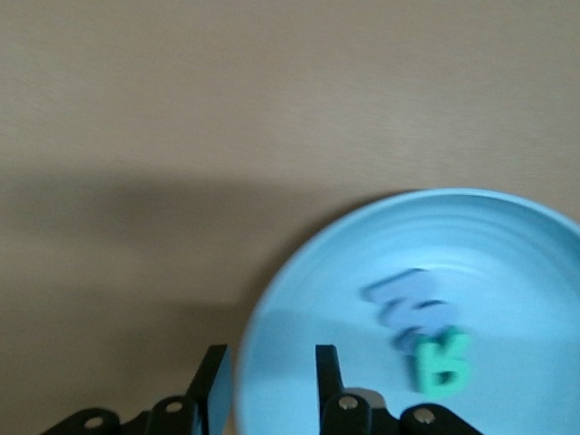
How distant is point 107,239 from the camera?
8.78 inches

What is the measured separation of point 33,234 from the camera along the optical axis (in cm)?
22.3

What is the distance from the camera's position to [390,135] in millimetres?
215

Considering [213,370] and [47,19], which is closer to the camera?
[213,370]

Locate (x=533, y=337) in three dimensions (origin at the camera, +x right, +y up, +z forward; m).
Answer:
(0.123, -0.061, 0.218)

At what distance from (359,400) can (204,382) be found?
0.047 m

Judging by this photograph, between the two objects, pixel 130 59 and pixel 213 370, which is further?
pixel 130 59

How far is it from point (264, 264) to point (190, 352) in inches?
2.36

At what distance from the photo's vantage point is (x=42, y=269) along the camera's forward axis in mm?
225

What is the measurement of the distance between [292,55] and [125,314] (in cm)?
15.6

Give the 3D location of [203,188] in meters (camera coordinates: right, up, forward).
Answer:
(-0.043, 0.014, 0.220)

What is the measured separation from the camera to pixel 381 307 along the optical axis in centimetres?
21.8

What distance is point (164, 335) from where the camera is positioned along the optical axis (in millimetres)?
227

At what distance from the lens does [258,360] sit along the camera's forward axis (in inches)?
8.25

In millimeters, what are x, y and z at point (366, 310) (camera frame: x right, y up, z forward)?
(38, -46, 218)

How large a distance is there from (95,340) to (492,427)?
210 mm

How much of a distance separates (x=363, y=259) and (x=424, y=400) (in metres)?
0.081

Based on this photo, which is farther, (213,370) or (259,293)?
(259,293)

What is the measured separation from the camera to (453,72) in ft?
0.694

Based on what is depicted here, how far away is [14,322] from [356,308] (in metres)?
0.176

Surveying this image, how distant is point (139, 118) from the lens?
21.7 cm
